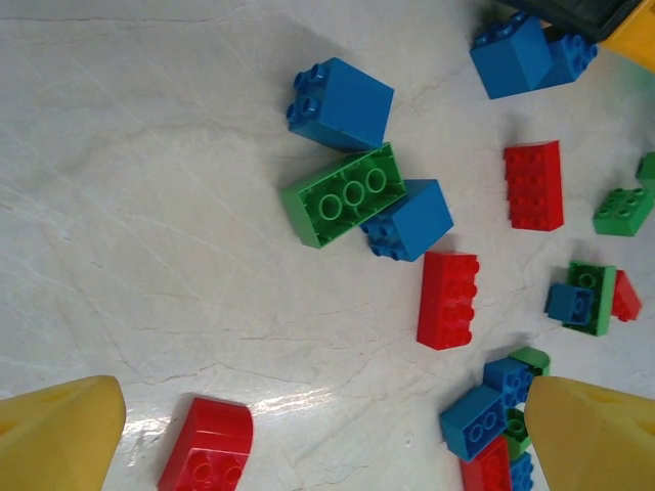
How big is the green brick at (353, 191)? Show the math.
Physical span ~ 6.7 cm
Endpoints: (291, 224), (397, 168)
Span in pixels = sqrt((397 - 291)**2 + (224 - 168)**2) = 120 px
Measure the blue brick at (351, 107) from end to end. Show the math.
Physical span ~ 4.7 cm
Endpoints: (297, 94), (387, 116)
Span in pixels = sqrt((387 - 297)**2 + (116 - 94)**2) = 93 px
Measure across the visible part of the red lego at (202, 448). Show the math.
Physical span ~ 3.5 cm
Endpoints: (178, 438), (244, 466)
Span in pixels = sqrt((244 - 178)**2 + (466 - 438)**2) = 72 px
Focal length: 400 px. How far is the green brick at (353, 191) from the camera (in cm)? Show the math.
Depth = focal length * physical span / span in pixels = 400 * 6.7 / 120 = 22.3 cm
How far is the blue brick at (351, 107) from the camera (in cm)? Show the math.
Depth = focal length * physical span / span in pixels = 400 * 4.7 / 93 = 20.2 cm
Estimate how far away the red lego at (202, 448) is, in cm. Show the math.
Depth = focal length * physical span / span in pixels = 400 * 3.5 / 72 = 19.4 cm
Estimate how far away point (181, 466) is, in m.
0.184
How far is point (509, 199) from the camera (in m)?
0.311
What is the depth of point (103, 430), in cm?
8.5
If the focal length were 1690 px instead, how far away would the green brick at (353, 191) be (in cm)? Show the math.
Depth = focal length * physical span / span in pixels = 1690 * 6.7 / 120 = 94.4 cm
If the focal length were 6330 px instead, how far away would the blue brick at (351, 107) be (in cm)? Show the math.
Depth = focal length * physical span / span in pixels = 6330 * 4.7 / 93 = 319.9 cm
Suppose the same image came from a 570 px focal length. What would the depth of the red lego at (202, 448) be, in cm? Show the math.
Depth = focal length * physical span / span in pixels = 570 * 3.5 / 72 = 27.7 cm
